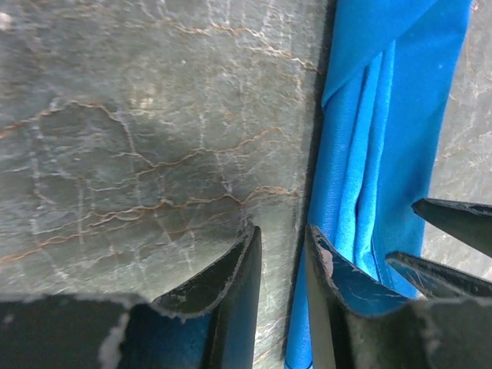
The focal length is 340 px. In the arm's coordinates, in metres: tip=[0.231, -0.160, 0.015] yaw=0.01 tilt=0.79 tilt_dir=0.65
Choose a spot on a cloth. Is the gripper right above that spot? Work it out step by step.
Cloth: at (399, 37)
Where the gripper would land: (269, 224)
Offset right in the picture: about 0.064 m
Offset up in the picture: about 0.076 m
Picture right, in the arm's axes = (cos(yaw), sin(yaw)) = (cos(0.01), sin(0.01)) = (1.000, 0.010)
Picture up, in the arm's axes = (-sin(yaw), cos(yaw)) = (-0.010, 1.000)
Move = offset right * picture right + offset up * picture up = 0.064 * (1.000, 0.010) + 0.076 * (-0.010, 1.000) = (0.063, 0.077) m
Goal = tip + move = (0.231, -0.160) + (0.063, 0.077) = (0.294, -0.083) m
Distance to move = sqrt(0.063^2 + 0.077^2) = 0.099 m
Lined up (within 0.02 m)? 0.099 >= 0.02, so no
